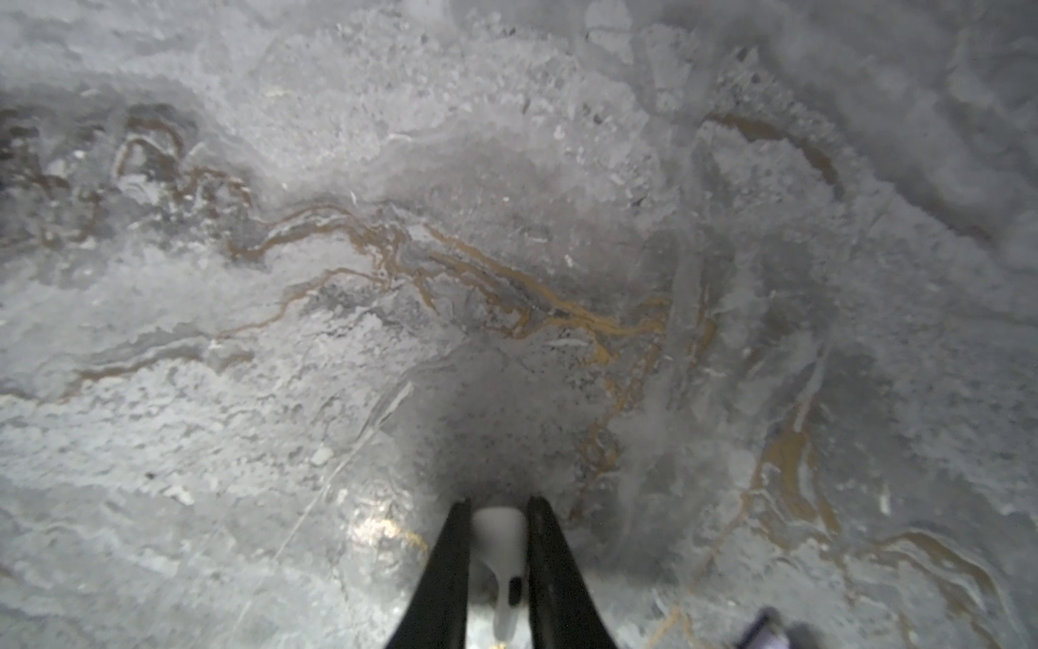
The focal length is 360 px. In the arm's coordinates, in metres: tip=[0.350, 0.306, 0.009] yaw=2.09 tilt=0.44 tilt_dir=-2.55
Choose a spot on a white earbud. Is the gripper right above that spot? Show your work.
White earbud: at (499, 523)
Where the gripper would land: (496, 522)
Gap right in the picture ≈ 0.001 m
Gap up in the picture ≈ 0.000 m
Picture right, in the arm's axes = (cos(yaw), sin(yaw)) = (cos(2.09), sin(2.09)) = (-0.496, 0.868)
Picture up, in the arm's axes = (-sin(yaw), cos(yaw)) = (-0.868, -0.496)
Move = gap right × picture right + gap up × picture up = 0.001 × (-0.496, 0.868) + 0.000 × (-0.868, -0.496) = (0.000, 0.001) m
Target = tip + move = (0.350, 0.306) + (0.000, 0.001) = (0.350, 0.307) m
Distance to move = √(0.000² + 0.001²) = 0.001 m
Lined up (within 0.02 m)? 0.001 < 0.02, so yes
